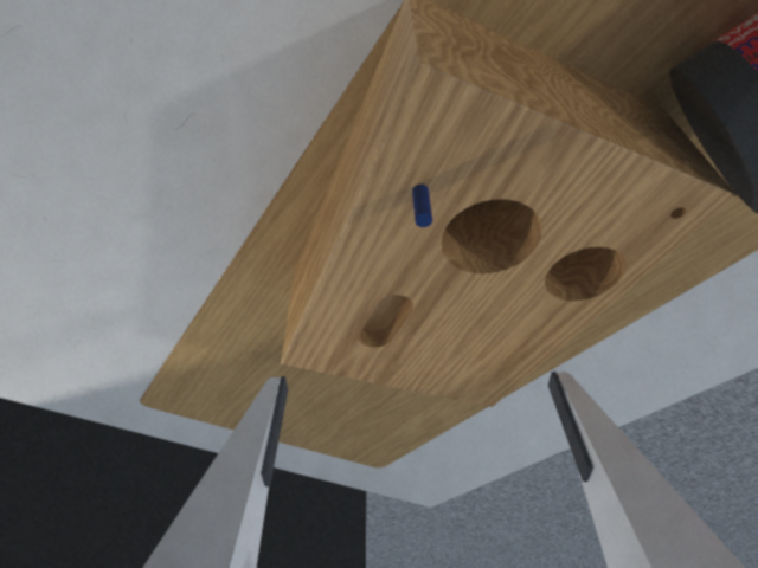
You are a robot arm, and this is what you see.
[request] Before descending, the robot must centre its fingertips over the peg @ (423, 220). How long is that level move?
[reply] ~4 centimeters
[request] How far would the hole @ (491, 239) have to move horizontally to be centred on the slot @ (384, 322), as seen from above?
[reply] ~6 centimeters
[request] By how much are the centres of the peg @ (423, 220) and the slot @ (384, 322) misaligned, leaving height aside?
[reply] ~7 centimeters
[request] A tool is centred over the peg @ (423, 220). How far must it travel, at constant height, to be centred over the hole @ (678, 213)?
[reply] ~10 centimeters
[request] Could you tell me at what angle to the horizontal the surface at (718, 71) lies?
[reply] ~82°
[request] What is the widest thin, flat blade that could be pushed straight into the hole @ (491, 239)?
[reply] ~4 centimeters
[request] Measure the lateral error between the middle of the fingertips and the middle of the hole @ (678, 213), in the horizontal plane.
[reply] ~10 centimeters
